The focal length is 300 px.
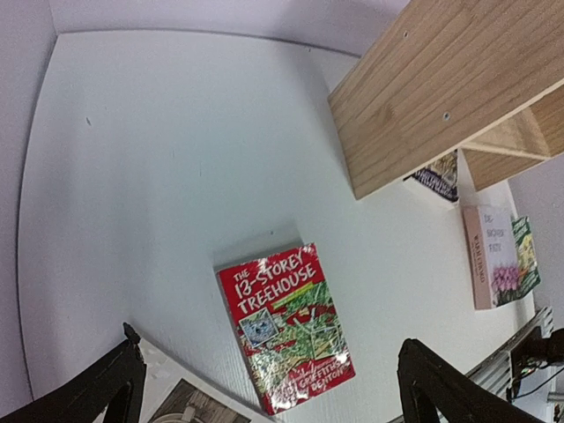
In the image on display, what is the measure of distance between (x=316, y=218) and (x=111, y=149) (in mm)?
305

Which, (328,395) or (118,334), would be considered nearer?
(118,334)

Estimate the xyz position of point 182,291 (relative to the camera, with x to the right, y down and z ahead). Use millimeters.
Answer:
(-109, 101, 339)

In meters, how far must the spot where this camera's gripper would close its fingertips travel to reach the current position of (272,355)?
0.279

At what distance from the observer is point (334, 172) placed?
0.470 m

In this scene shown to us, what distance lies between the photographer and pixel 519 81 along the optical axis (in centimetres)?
20.0

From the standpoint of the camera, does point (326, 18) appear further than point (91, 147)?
Yes

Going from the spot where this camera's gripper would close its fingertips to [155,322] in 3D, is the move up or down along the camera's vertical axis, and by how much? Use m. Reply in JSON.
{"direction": "down", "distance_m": 0.084}

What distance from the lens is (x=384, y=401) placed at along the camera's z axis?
1.244 feet

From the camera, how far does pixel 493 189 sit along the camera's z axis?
25.68 inches

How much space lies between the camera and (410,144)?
352 millimetres

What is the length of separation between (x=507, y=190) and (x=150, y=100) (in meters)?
0.911

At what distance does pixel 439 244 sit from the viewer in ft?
1.675

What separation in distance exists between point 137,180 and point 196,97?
15.8 centimetres

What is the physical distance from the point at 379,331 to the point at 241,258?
0.241m

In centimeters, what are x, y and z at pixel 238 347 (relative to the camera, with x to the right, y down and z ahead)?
(-4.3, 17.4, 34.0)

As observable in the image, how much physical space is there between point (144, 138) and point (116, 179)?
69 mm

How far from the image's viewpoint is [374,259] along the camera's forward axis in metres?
0.447

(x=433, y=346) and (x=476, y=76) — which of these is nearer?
(x=476, y=76)

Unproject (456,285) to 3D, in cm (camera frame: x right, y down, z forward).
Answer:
(35.8, 15.5, 49.9)

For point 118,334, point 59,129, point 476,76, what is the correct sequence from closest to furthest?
point 476,76, point 118,334, point 59,129

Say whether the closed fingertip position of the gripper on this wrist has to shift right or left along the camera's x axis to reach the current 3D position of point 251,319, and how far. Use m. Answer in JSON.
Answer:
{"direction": "left", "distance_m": 0.026}

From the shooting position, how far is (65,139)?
0.337 meters

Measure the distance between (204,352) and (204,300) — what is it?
0.208 ft

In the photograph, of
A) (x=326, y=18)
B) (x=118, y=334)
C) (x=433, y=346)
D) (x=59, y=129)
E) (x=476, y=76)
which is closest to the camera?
(x=476, y=76)

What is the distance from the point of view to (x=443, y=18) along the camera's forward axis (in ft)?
0.865

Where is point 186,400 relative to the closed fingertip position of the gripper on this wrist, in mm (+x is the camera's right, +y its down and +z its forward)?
(-93, 154, 172)
